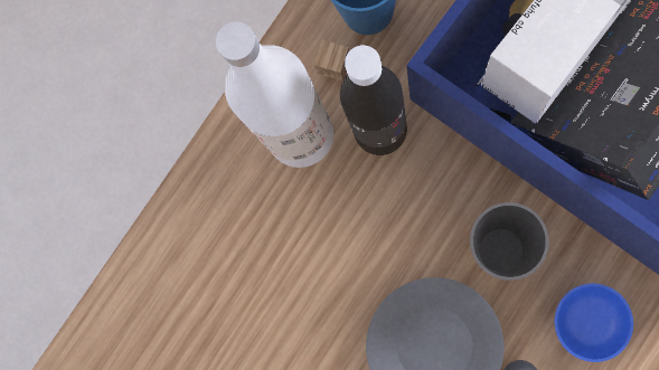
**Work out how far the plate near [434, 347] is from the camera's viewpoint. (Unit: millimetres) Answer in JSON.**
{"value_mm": 851}

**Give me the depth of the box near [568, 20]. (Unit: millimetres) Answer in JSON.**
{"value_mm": 741}

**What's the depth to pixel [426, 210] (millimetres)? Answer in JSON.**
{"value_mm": 882}

